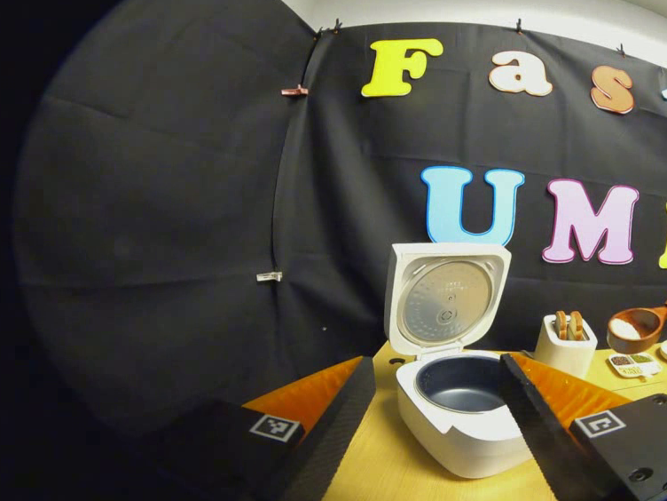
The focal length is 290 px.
Q: What's the distance from my viewpoint to point (535, 85), in metres? Digits only.
A: 0.636
Q: I'd like the distance from the camera to point (520, 31). [metres] Digits only.
A: 0.604
Q: Can you tell how far point (490, 254) is from the camera, in metres? Digits only.
A: 0.431
Q: What is the true 3D distance from point (535, 85) to point (544, 295), in metres? Digits only.
A: 0.842
Q: Can you tell if point (211, 362) is more than 0.4 m away from the camera? Answer yes or no.
A: Yes.
